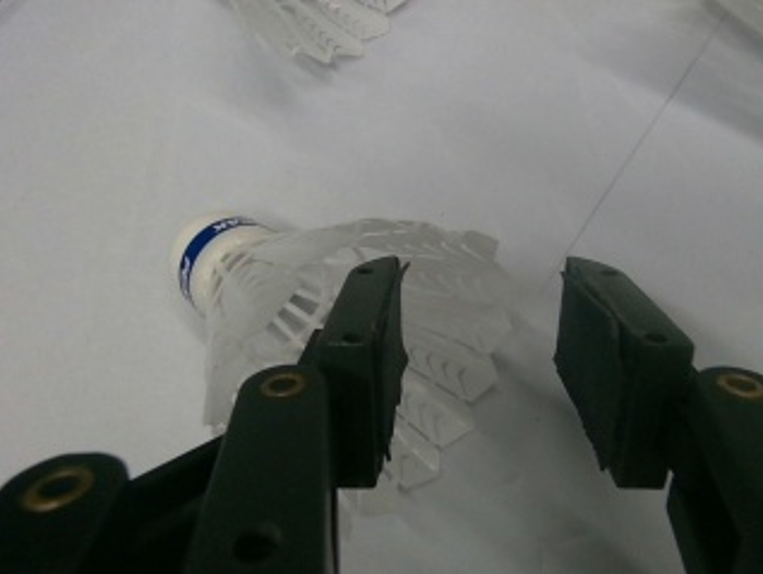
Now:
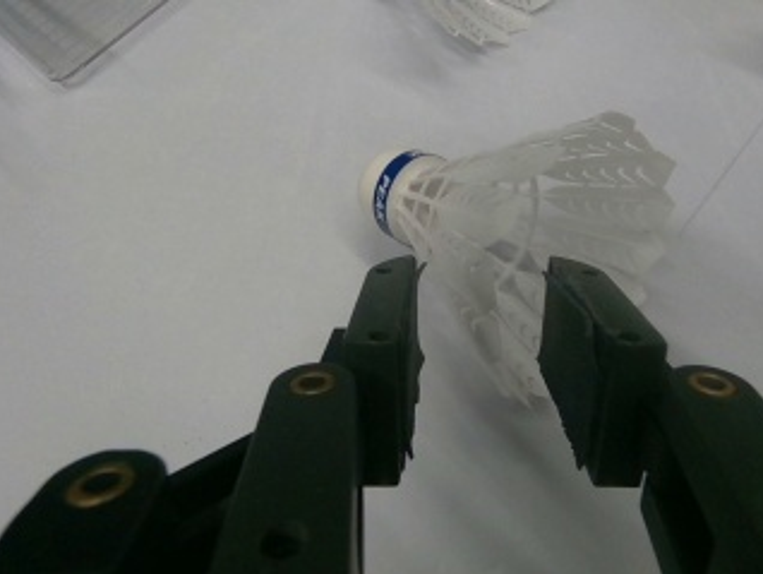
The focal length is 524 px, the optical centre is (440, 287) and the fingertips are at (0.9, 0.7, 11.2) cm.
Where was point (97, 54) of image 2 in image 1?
out of view
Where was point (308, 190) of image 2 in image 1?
[141, 251]
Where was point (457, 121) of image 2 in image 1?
[303, 156]
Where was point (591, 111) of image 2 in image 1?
[451, 137]
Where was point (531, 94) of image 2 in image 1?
[385, 119]
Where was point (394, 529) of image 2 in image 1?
out of view
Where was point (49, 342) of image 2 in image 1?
out of view
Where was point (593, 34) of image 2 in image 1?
[457, 38]
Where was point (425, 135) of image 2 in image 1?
[268, 177]
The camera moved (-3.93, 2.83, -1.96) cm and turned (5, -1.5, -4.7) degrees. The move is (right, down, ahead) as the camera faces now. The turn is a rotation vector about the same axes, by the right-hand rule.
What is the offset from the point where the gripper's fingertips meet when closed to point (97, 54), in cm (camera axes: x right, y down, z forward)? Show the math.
Same point in image 1: out of view, so can't triangulate
Estimated depth ~ 23.3 cm
Right of the camera ~ -15.5 cm
Down from the camera ~ -10.5 cm
From the fingertips = (right, down, depth) - fingertips = (-15.5, -10.5, 23.3) - (0.9, 0.7, 11.2) = (-16.4, -11.2, 12.1) cm
If I closed now, would that point be between the fingertips? no
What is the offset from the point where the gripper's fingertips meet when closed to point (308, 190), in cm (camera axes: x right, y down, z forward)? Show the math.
Same point in image 1: (141, 251)
Lens distortion: small
With the camera's turn undone = (141, 251) rotated by (-5, 1.5, 4.7) degrees = (162, 274)
Parallax in x = 162 - 308 = -146 px
Pixels from centre = 162 - 440 = -278 px
Depth = (focal length * move right - pixels from centre * move ahead) / parallax = (524 * (-3.93) - (-278) * (-1.96)) / (-146) = (-2059.32 - 544.88) / (-146) = -2604.2 / (-146) = 17.8 cm
Right of the camera = (x - centre x) * depth / focal length = (308 - 440) * 17.8 / 524 = -4.5 cm
Down from the camera = (y - centre y) * depth / focal length = (190 - 287) * 17.8 / 524 = -3.3 cm
From the fingertips = (right, down, depth) - fingertips = (-4.5, -3.3, 17.8) - (0.9, 0.7, 11.2) = (-5.4, -4.0, 6.6) cm
If I closed now, would that point be between the fingertips? no
